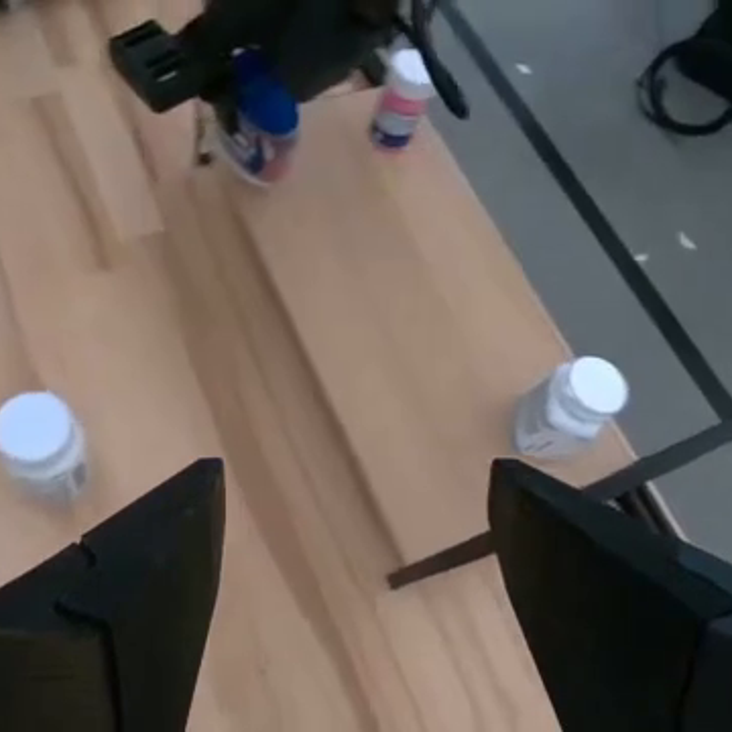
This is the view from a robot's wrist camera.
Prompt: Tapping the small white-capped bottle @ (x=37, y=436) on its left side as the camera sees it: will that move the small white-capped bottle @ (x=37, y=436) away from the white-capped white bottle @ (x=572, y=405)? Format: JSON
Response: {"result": "no"}

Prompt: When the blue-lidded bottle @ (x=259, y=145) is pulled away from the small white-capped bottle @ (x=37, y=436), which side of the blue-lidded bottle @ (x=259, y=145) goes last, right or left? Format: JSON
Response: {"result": "left"}

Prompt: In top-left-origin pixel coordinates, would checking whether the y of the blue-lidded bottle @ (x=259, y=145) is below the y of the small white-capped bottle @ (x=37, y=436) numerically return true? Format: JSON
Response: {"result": "yes"}

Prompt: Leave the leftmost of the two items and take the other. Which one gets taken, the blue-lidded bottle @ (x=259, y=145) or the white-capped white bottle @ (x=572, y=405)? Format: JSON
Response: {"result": "the white-capped white bottle"}

